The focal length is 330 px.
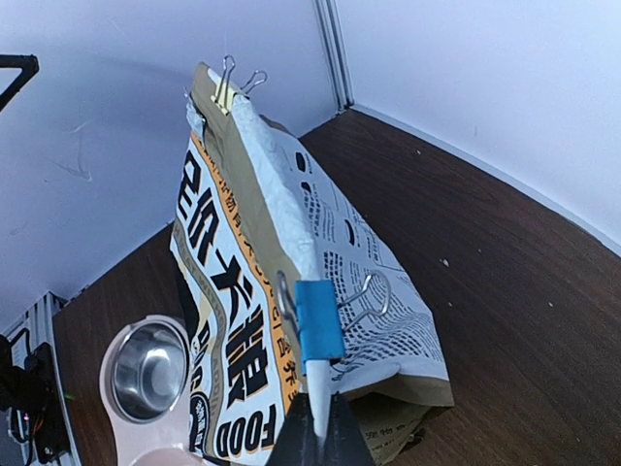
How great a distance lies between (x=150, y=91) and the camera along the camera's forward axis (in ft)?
1.46

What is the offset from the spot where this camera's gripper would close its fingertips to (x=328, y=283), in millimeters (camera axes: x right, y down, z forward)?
(2, -39, 5)

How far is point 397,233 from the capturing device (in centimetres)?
41.3

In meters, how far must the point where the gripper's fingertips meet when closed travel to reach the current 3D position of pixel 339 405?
0.01

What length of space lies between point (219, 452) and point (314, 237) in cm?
12.7

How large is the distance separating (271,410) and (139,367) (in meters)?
0.29

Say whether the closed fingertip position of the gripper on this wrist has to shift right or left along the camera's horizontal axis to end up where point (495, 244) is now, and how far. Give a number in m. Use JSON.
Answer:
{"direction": "right", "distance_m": 0.223}

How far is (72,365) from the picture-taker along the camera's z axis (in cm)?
37.2

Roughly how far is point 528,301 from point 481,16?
35.9 cm

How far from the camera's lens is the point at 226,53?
486 mm

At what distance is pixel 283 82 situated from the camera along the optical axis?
22.93 inches

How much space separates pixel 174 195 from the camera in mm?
562

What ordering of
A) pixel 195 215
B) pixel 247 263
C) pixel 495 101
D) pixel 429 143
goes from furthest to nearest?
pixel 429 143
pixel 495 101
pixel 195 215
pixel 247 263

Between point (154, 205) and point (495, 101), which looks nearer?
point (495, 101)

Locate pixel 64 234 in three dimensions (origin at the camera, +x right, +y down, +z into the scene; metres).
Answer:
(-0.433, 0.006, 0.456)

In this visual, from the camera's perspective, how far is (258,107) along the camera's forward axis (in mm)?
579

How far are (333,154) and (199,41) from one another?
0.969ft

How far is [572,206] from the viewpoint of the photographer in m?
0.37

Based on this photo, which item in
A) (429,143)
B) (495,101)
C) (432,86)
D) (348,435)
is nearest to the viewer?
(348,435)

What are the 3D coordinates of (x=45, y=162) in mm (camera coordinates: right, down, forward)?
(-419, -106, 384)

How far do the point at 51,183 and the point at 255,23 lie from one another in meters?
0.43

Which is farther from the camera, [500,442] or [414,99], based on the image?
[414,99]

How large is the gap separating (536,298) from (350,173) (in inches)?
12.68

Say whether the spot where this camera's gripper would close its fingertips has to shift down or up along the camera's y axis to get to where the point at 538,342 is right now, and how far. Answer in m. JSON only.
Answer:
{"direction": "down", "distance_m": 0.064}

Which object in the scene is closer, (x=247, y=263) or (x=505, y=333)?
(x=247, y=263)

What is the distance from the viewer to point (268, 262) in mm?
123

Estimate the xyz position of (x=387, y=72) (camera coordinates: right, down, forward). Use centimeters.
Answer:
(13.1, -28.5, 53.8)
